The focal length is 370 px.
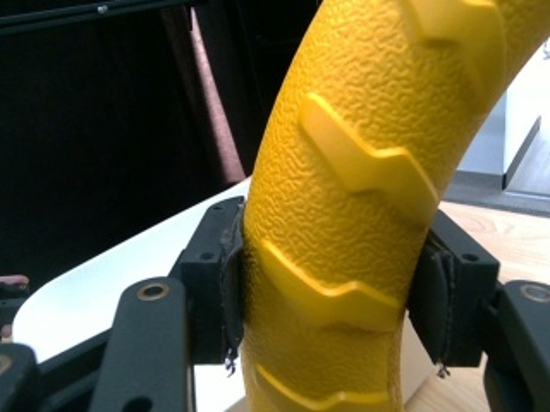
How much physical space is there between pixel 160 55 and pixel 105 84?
23.7cm

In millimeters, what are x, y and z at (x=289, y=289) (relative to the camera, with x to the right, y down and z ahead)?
(3, 16, 73)

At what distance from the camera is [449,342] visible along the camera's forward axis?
74 mm

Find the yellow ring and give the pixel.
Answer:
[356,213]

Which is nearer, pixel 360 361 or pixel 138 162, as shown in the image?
pixel 360 361

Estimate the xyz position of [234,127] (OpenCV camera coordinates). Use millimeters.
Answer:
(-171, -334, 1604)

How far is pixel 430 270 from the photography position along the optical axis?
0.253ft

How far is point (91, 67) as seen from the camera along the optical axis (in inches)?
46.29

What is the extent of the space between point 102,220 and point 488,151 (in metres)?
1.57

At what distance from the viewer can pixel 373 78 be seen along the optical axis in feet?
0.20

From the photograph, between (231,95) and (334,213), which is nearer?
(334,213)

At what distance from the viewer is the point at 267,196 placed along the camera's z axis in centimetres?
7.5

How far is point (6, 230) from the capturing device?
3.726 feet

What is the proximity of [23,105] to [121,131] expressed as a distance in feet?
0.93

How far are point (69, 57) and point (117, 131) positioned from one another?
0.26 metres

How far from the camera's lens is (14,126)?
42.68 inches

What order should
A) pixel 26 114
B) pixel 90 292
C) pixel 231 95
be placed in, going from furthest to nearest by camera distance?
pixel 231 95
pixel 26 114
pixel 90 292

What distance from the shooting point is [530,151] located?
1800mm
